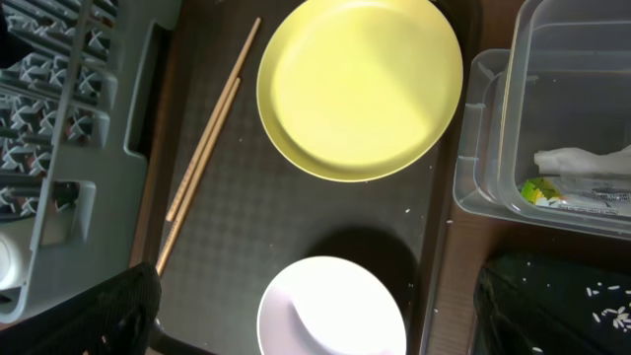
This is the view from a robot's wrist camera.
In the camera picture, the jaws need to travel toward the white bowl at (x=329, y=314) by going down.
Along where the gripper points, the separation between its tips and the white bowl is 14.2 centimeters.
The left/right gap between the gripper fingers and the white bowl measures 1.5 centimeters to the right.
